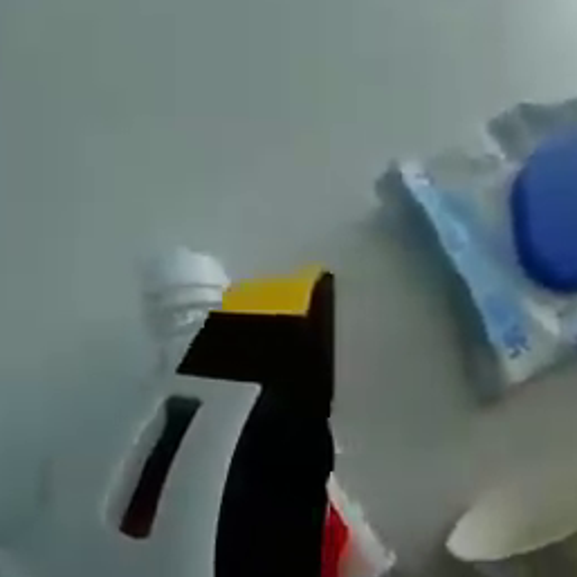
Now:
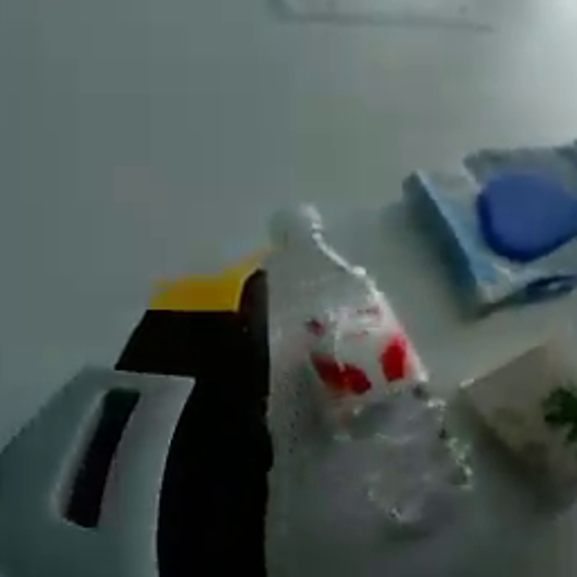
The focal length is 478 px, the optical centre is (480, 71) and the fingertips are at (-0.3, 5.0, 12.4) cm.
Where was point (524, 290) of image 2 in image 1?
[575, 348]
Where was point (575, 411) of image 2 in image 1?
out of view
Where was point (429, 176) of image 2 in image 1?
[430, 164]
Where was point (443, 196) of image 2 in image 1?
[451, 197]
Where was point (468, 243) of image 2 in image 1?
[486, 279]
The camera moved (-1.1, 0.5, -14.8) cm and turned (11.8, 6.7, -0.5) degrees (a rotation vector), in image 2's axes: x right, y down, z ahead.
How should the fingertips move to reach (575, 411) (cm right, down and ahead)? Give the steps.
Match in image 1: out of view, so can't triangulate
Depth by eye ≈ 19.1 cm
Right of the camera ≈ 4.8 cm
Down from the camera ≈ 17.0 cm
Offset = (right, down, depth) - fingertips = (4.8, 17.0, 19.1) - (-0.3, 5.0, 12.4) = (5.1, 12.0, 6.7) cm
Between the fingers? no
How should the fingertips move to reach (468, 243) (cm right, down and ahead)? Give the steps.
Match in image 1: (486, 279)
Lens distortion: significant, but it mostly cancels in the depth
With the camera's turn undone = (486, 279) rotated by (-11.8, -6.7, 0.5) degrees = (424, 411)
Disparity in y = 411 - 243 = 168 px
Pixels from centre = 411 - 71 = 340 px
Depth = (focal length × move down - pixels from centre × move ahead) / disparity = (478 × 0.5 - 340 × (-14.8)) / 168 = (239 - (-5032)) / 168 = 5271 / 168 = 31.4 cm
Right of the camera ≈ -0.9 cm
Down from the camera ≈ 11.8 cm
Offset = (right, down, depth) - fingertips = (-0.9, 11.8, 31.4) - (-0.3, 5.0, 12.4) = (-0.6, 6.8, 19.0) cm
Between the fingers? no
